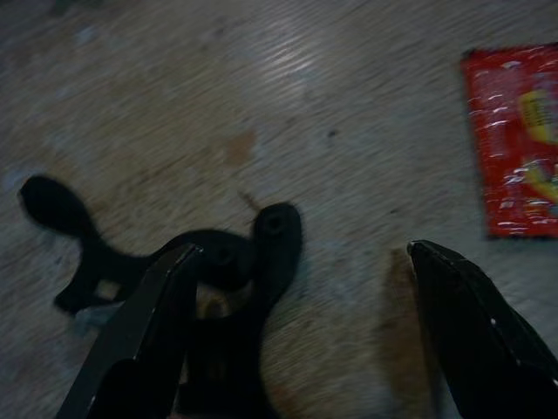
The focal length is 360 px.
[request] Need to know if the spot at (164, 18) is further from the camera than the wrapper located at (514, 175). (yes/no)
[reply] Yes.
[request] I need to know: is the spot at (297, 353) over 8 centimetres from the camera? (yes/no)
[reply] Yes.
